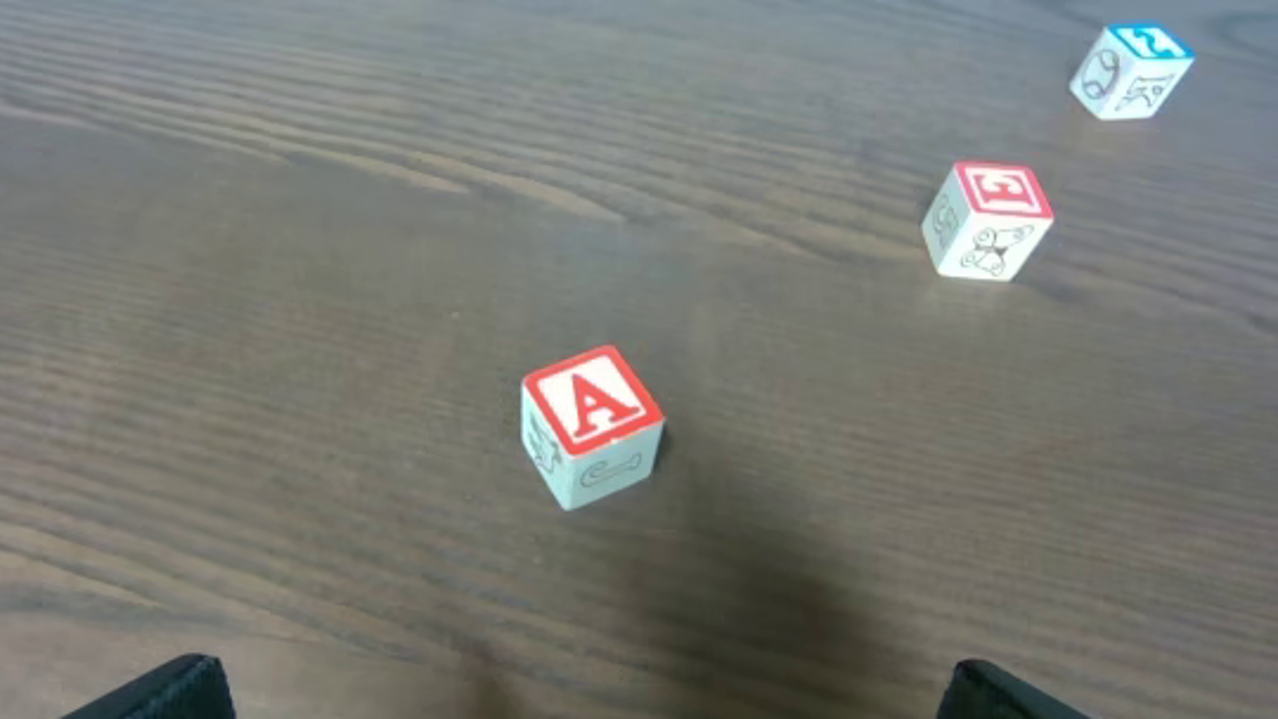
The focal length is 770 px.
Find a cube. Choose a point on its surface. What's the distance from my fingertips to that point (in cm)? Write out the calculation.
Where the fingertips would meet: pixel (570, 698), depth ≈ 9.5 cm
Cube: pixel (590, 415), depth ≈ 20.6 cm
Ahead = object depth − fingertip depth = 20.6 − 9.5 = 11.1 cm
Right of the fingertips ≈ 0.4 cm
Down from the fingertips ≈ -3.7 cm
Total distance = √(ahead² + right² + down²) = √(11.1² + 0.4² + (-3.7)²) = 11.7 cm
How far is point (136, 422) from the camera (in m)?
0.232
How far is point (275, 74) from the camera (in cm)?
33.8
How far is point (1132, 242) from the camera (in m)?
0.310
